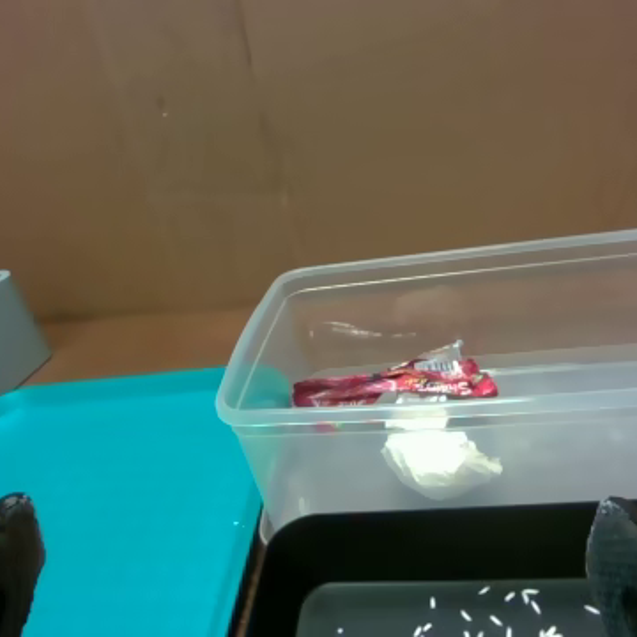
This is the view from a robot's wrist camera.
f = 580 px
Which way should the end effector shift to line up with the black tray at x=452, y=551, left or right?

right

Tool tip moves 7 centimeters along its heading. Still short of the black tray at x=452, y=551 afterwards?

Yes

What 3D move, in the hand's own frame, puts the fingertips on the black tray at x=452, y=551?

Right 6.9 centimeters, then down 15.2 centimeters, then forward 13.8 centimeters

